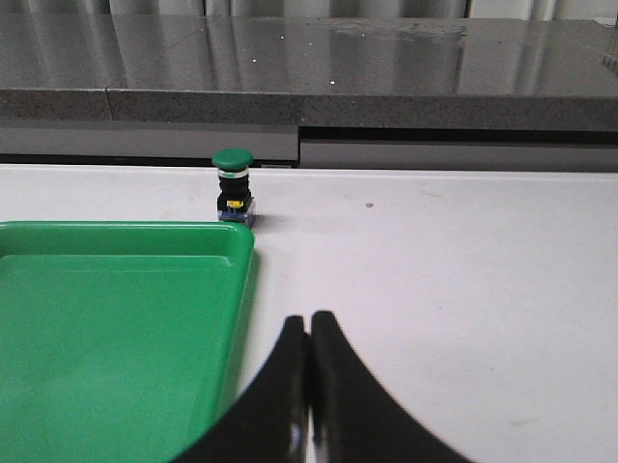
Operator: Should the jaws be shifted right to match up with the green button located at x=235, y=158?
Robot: nope
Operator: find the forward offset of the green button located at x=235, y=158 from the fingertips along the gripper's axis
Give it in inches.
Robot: 13.1 in
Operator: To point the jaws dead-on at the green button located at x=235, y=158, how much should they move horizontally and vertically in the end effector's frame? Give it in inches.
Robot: left 2.8 in, then down 1.2 in
